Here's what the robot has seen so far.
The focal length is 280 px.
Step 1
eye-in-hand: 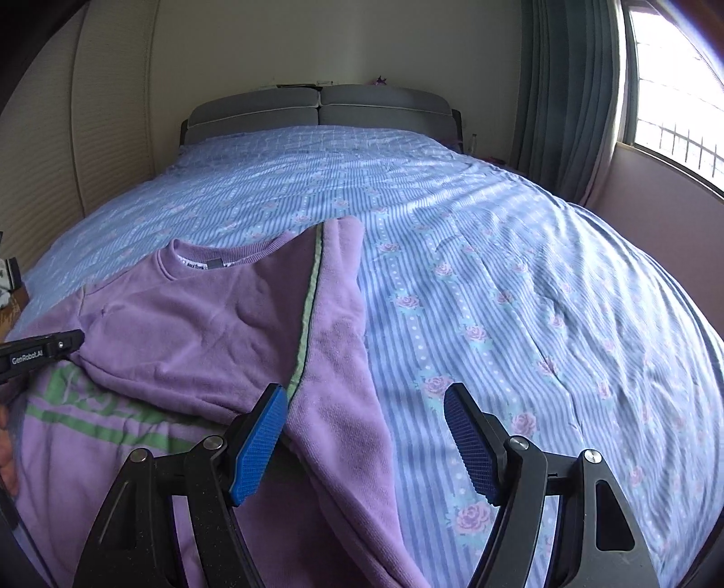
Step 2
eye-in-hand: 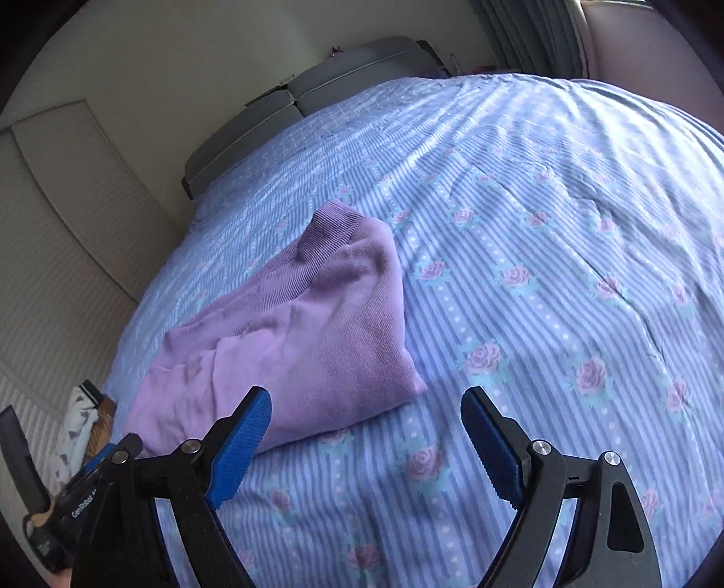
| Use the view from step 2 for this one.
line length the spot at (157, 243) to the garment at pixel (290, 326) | 2.13 m |
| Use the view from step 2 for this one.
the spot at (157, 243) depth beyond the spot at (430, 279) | 1.42 m |
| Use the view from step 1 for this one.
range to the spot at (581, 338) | 0.21 m |
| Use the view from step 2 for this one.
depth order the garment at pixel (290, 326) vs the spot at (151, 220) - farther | the spot at (151, 220) |
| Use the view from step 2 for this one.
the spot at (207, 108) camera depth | 1.35 m |
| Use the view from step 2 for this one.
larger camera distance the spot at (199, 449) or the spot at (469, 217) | the spot at (469, 217) |
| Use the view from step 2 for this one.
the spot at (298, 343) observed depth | 0.19 m |
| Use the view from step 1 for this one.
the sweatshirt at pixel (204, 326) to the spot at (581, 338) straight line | 0.33 m |
